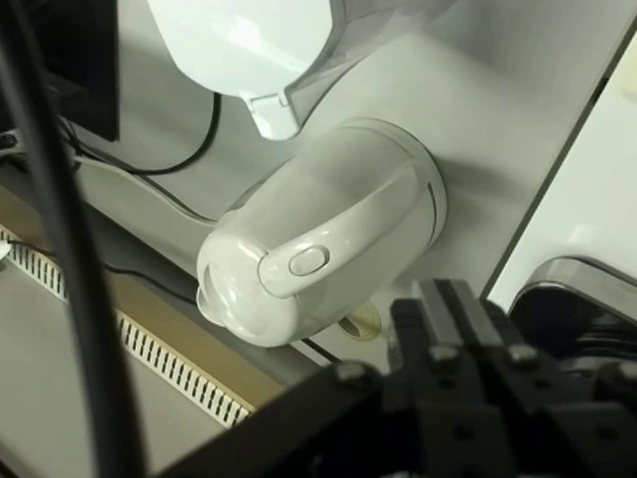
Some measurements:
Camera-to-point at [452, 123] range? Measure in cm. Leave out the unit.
64.4
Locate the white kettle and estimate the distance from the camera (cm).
[335, 251], 48.1 cm
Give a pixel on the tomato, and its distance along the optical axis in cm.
can't see any tomato
